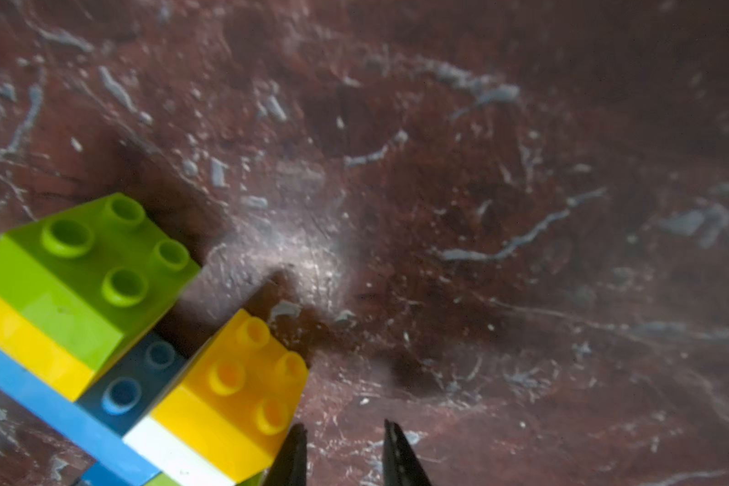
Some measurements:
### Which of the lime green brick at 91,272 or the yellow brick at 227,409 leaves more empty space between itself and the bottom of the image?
the lime green brick

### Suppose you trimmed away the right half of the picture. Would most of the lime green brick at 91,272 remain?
yes

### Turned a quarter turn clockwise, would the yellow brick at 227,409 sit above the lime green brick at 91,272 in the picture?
no

